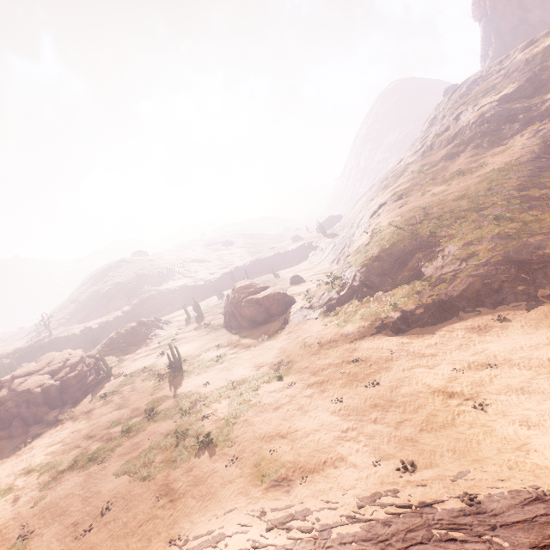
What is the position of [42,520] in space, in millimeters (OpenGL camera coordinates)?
(-11999, -12665, -14195)

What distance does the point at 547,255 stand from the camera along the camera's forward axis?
696 inches

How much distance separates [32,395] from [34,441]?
5.84 metres

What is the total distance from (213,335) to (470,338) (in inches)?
1096

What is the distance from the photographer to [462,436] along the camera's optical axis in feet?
34.6

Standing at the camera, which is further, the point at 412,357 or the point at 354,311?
the point at 354,311

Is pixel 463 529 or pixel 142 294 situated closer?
pixel 463 529

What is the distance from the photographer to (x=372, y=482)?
9.81 meters

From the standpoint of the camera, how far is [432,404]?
12.6 m

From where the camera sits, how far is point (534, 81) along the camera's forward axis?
1492 inches

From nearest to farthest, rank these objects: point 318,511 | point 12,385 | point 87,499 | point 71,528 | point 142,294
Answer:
point 318,511, point 71,528, point 87,499, point 12,385, point 142,294

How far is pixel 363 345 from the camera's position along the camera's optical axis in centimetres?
1923

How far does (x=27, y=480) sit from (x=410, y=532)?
78.3 feet

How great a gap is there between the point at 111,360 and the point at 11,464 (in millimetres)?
20610

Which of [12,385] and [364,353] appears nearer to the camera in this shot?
[364,353]

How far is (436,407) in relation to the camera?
12305mm

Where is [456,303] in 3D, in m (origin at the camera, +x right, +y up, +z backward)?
(12.42, -1.97, -18.80)

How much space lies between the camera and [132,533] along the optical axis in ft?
38.0

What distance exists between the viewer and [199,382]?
2333 cm

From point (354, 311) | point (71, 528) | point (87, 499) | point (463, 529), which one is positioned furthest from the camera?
point (354, 311)

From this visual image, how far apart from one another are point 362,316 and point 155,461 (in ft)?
54.8

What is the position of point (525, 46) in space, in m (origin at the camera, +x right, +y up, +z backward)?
(42.98, 39.15, -47.19)

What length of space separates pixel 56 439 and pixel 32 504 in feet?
26.0
